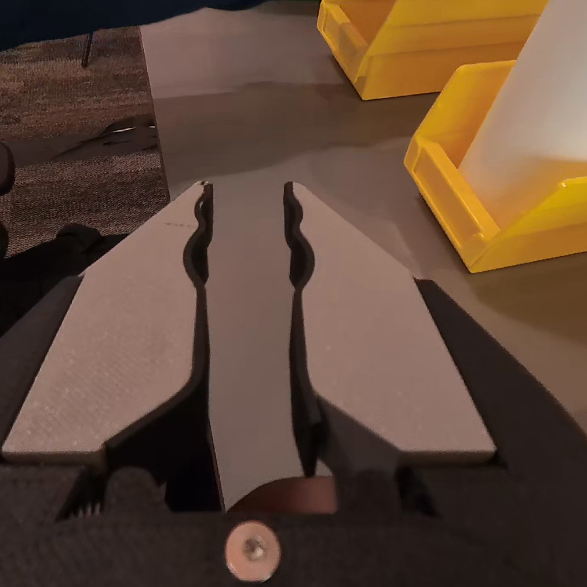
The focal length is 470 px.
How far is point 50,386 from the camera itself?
0.071 metres

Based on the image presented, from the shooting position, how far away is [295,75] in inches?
16.92

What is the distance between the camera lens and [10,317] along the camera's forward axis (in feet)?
1.401

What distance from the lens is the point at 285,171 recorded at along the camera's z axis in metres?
0.361

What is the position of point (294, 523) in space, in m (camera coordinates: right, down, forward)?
(0.000, 0.025, 0.056)

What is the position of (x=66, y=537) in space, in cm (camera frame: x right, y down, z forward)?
(-2.5, 2.6, 5.3)

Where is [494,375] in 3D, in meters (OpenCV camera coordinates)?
(0.032, 0.012, 0.081)

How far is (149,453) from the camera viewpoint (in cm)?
7.0

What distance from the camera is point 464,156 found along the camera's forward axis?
1.145 ft

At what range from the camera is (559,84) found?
0.236m

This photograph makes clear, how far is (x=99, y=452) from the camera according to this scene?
0.211 feet

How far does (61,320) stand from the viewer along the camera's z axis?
8.1 centimetres
